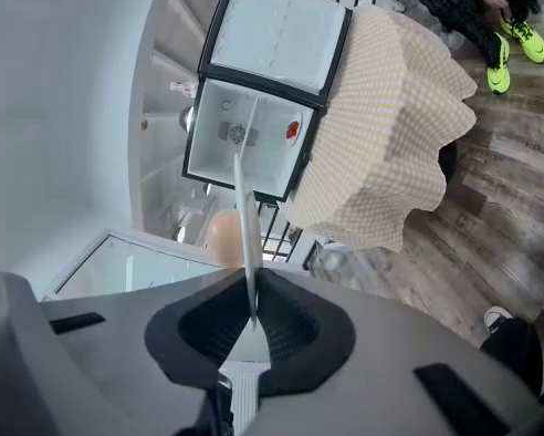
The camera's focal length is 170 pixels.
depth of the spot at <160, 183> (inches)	144.2
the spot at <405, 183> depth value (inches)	12.6
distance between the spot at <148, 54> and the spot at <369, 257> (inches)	99.8
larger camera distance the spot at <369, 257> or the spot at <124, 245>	spot at <124, 245>
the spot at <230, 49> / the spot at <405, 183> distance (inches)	24.6
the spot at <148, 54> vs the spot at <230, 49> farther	spot at <148, 54>
